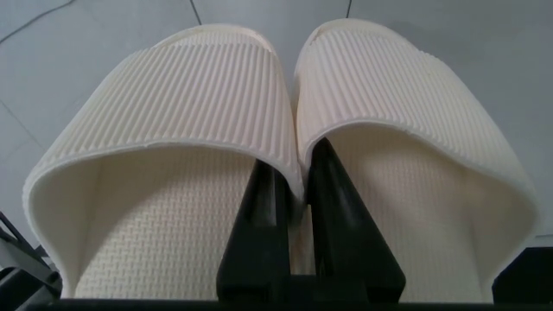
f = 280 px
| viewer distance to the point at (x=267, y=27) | 0.476 meters. |
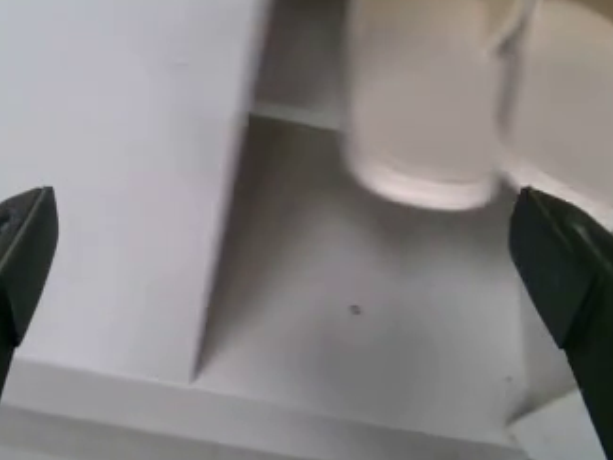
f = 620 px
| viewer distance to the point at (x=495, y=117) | 0.281 meters. |
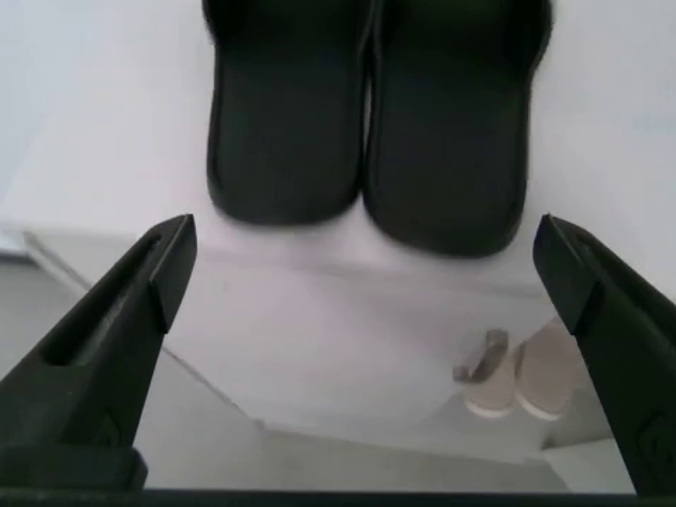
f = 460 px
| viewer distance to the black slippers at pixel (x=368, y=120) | 0.281 meters. |
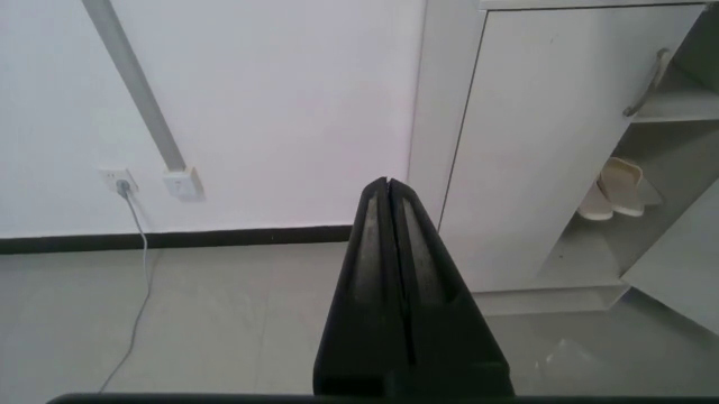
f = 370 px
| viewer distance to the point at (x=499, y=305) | 0.892 meters. |
